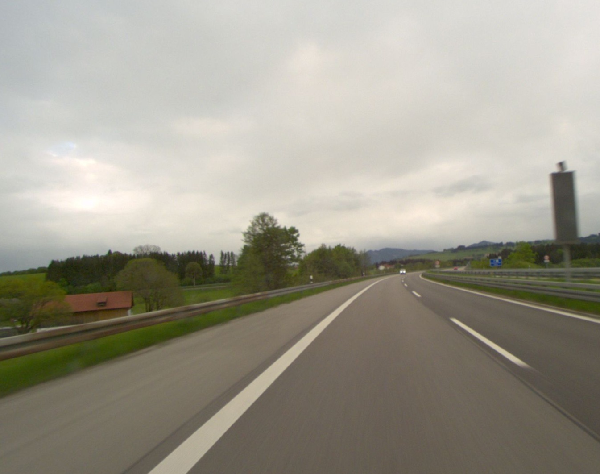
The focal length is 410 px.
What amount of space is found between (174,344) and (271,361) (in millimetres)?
3759

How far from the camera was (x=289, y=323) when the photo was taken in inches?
531

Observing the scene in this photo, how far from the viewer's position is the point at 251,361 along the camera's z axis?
7.90 metres

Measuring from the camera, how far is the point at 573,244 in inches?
636

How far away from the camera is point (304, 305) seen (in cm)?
2071

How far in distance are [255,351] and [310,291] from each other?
2106 centimetres

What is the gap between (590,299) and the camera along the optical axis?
38.4 ft

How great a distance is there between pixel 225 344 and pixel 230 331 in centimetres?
213

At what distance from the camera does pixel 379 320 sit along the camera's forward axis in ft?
43.4

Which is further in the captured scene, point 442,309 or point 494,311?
point 442,309

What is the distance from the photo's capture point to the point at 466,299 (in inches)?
814

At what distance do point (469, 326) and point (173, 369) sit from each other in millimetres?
7997

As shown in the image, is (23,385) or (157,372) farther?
(157,372)

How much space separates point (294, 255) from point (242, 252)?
272 inches

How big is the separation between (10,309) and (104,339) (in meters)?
91.0

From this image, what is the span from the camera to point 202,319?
44.9 feet

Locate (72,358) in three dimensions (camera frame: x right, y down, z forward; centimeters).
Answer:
(-392, 218, 787)

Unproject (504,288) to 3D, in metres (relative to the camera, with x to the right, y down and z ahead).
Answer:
(11.58, 2.81, 21.11)

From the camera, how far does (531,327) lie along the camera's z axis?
33.2ft

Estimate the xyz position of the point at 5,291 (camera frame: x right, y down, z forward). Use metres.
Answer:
(-54.77, 10.94, 88.34)

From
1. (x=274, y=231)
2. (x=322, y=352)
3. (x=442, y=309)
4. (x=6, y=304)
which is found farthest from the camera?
(x=6, y=304)

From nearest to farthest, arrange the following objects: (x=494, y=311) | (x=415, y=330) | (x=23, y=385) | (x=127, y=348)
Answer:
(x=23, y=385), (x=127, y=348), (x=415, y=330), (x=494, y=311)

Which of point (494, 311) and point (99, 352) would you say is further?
point (494, 311)
